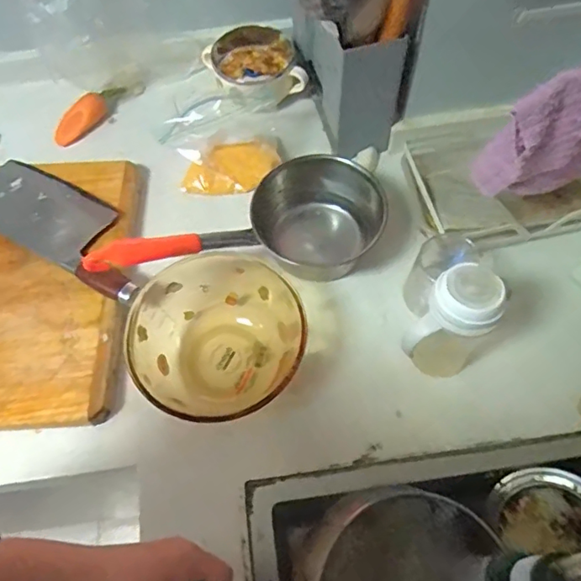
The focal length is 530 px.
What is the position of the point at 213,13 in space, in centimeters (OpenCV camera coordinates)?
(-11.4, -41.4, 77.3)

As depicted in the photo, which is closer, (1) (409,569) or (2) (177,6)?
(1) (409,569)

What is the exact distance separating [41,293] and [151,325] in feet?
0.492

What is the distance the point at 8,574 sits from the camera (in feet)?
1.120

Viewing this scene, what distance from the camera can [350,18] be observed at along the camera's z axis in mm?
535

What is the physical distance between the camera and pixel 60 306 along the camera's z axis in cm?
59.9

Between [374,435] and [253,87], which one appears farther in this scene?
[253,87]

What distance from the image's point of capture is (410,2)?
0.547 metres

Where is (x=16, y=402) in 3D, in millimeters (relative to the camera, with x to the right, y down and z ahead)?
(-289, 118, 555)

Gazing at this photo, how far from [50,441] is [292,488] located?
261mm

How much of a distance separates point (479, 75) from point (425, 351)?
346 mm

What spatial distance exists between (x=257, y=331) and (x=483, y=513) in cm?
31.7

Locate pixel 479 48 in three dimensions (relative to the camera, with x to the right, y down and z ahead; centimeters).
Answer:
(21.9, -28.0, 60.7)

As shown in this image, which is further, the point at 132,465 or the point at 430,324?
the point at 132,465

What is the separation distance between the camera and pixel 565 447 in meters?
0.558

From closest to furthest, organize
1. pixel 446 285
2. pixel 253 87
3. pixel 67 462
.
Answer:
pixel 446 285, pixel 67 462, pixel 253 87

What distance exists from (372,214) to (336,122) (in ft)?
0.533

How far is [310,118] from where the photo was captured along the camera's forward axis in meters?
0.755

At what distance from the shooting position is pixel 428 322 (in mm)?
479

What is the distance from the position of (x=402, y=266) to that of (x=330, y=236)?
9.7 centimetres

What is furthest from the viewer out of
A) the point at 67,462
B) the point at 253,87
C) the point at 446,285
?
the point at 253,87

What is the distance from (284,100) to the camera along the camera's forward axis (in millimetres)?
749

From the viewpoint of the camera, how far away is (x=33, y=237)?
25.31 inches
